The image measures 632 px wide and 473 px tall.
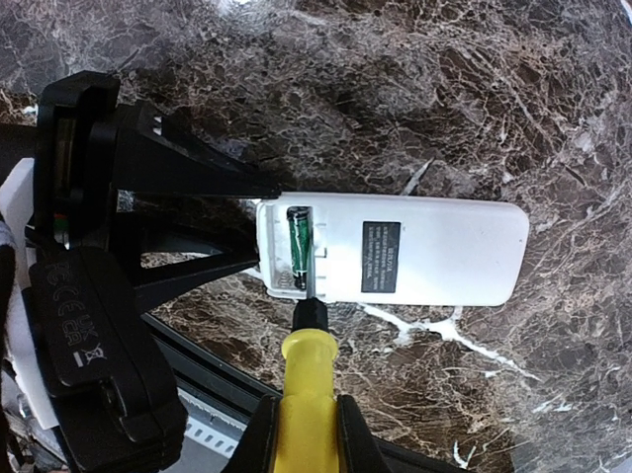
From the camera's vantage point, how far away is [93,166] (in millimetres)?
88

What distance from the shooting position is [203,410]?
0.796 ft

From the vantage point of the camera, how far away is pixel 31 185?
3.17 inches

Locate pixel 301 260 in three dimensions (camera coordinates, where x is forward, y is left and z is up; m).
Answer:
(0.160, 0.007, -0.011)

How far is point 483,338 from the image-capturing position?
0.613ft

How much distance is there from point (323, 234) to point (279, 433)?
0.313 feet

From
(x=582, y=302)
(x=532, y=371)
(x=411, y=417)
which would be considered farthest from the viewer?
(x=411, y=417)

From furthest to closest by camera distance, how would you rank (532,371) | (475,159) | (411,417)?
(411,417)
(532,371)
(475,159)

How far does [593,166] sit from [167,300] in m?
0.224

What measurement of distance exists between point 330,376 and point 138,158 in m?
0.090

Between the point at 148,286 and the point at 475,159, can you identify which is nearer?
the point at 148,286

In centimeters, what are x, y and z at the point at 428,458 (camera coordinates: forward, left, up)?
(24.4, -10.1, -19.5)

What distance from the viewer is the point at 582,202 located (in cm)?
14.6

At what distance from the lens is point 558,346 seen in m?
0.183

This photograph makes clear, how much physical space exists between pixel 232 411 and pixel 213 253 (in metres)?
0.150

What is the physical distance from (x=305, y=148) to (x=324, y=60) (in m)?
0.043

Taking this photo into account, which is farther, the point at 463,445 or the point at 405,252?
the point at 463,445

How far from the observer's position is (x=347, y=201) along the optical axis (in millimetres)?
148

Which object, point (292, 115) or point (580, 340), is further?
point (580, 340)

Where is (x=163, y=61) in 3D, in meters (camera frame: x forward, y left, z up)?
(0.145, 0.077, 0.090)

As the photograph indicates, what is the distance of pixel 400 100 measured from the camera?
0.142m

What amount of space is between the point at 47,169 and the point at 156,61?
9.4 cm

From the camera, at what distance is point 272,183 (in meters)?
0.150
